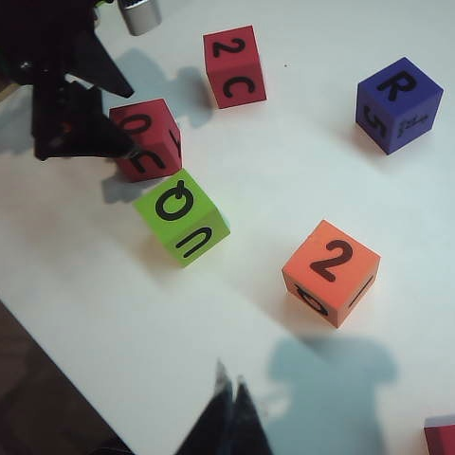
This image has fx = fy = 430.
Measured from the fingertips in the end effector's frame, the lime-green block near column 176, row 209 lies 7.3 centimetres left, 8.5 centimetres down and 23.5 centimetres forward.
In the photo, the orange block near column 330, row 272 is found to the right of the gripper.
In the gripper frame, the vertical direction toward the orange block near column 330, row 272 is down.
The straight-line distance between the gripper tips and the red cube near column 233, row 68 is 36.1 centimetres.
